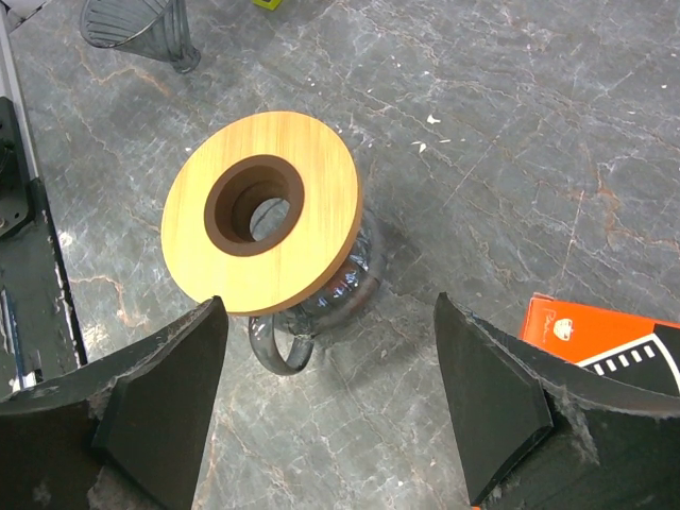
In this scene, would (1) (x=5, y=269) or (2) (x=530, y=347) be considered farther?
(1) (x=5, y=269)

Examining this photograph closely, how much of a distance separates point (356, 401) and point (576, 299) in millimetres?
154

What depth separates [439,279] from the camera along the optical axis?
1.035ft

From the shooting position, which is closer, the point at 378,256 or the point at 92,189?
the point at 378,256

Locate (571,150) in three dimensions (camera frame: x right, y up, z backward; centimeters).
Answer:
(15.9, 7.2, -31.6)

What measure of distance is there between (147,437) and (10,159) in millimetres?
535

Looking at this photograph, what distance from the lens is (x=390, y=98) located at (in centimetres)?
37.8

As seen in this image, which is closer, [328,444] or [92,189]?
[328,444]

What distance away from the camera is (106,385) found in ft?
0.26

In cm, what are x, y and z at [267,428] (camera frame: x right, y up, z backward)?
(-5.1, -12.1, -31.9)

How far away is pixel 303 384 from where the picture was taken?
1.055 ft

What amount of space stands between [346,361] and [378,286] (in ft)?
0.19

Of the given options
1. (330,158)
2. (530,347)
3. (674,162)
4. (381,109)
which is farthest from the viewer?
(381,109)

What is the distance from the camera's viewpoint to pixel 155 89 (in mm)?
475

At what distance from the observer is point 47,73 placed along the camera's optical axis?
549 millimetres

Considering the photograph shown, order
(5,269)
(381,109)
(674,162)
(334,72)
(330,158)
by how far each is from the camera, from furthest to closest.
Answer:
(5,269), (334,72), (381,109), (674,162), (330,158)

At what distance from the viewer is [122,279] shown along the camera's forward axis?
404mm

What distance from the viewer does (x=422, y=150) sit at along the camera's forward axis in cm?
35.3

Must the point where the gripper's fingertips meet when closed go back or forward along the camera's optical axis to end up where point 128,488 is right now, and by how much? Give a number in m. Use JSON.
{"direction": "back", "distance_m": 0.072}

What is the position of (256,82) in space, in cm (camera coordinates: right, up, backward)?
(-7.9, 16.3, -43.2)

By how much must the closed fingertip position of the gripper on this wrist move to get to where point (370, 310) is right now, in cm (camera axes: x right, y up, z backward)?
(2.5, -2.2, -17.5)

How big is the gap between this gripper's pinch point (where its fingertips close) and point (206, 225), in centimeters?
13.3

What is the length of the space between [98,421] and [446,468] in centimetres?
25.4

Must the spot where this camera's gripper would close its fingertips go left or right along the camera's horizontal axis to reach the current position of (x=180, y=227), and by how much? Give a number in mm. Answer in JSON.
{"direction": "left", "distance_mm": 88}

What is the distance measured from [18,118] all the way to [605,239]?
0.62 m

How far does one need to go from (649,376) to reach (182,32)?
1.468 ft

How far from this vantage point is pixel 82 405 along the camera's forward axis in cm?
6.5
